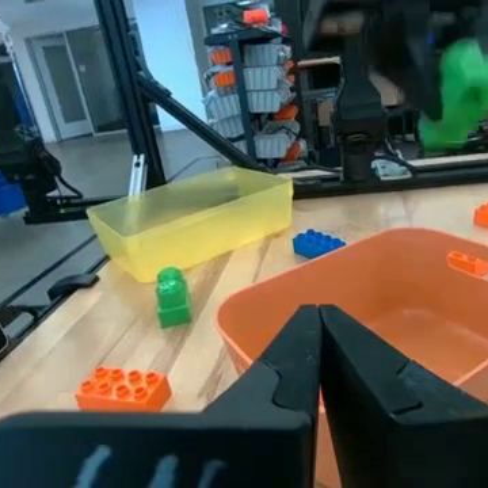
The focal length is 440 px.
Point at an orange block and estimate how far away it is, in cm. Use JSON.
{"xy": [117, 391], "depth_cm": 32.7}
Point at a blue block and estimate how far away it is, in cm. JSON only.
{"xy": [313, 243], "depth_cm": 52.1}
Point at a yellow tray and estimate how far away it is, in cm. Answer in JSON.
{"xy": [174, 225], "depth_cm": 52.4}
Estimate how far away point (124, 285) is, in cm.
53.7
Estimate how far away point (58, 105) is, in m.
4.47
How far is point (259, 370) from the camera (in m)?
0.07
